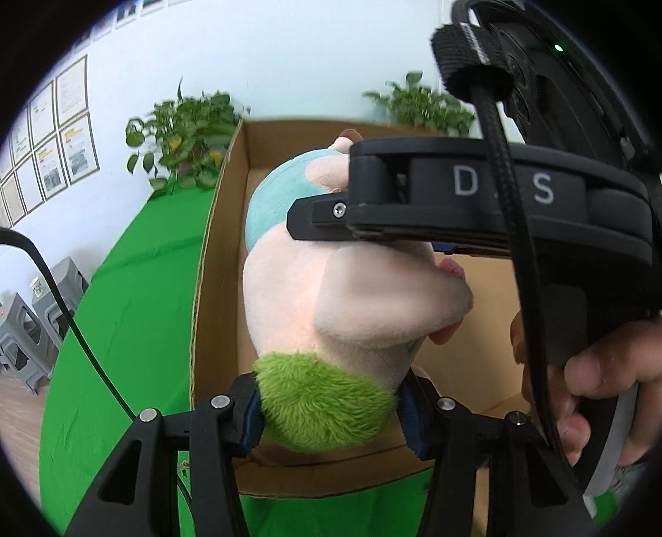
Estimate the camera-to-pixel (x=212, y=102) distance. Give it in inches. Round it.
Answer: 28 inches
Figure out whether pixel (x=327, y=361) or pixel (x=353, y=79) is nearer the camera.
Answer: pixel (x=327, y=361)
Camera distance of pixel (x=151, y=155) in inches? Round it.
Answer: 27 inches
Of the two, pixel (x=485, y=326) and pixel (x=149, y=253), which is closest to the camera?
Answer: pixel (x=485, y=326)
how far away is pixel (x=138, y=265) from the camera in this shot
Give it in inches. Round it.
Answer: 13 inches
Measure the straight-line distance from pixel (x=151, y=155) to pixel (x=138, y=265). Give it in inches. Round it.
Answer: 27 inches
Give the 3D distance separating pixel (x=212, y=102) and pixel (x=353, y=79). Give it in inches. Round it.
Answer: 26 inches
